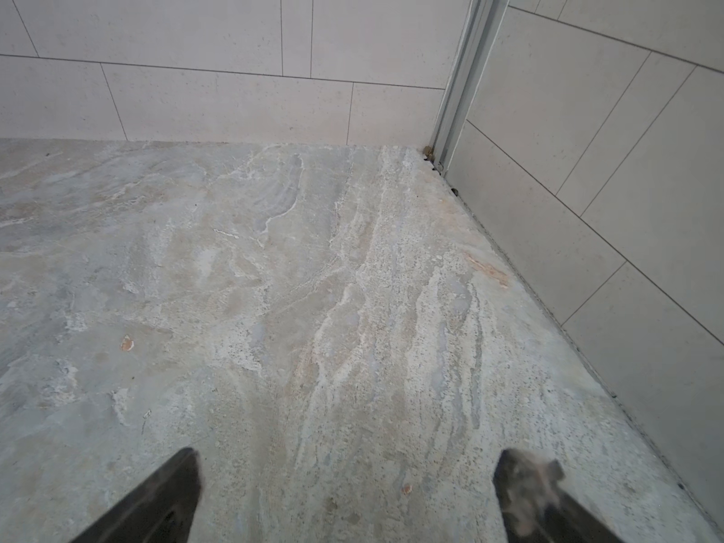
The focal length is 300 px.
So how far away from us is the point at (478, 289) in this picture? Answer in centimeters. 29.7 centimeters
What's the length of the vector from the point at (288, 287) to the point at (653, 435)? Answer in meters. 0.327 meters
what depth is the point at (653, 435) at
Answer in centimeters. 26.4 centimeters
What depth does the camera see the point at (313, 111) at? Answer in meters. 0.451 meters
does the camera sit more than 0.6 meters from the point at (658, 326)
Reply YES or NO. NO
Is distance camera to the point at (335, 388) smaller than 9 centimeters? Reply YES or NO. NO
